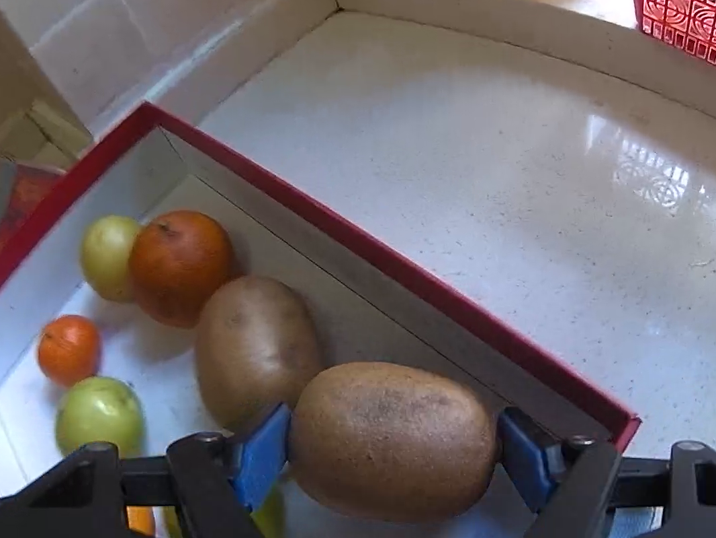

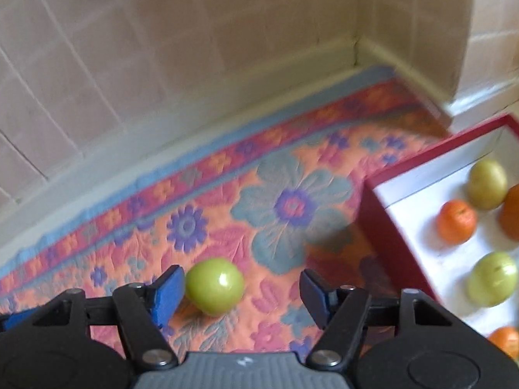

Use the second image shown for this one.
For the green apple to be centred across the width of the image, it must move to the left.
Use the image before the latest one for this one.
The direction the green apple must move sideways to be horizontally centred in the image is right.
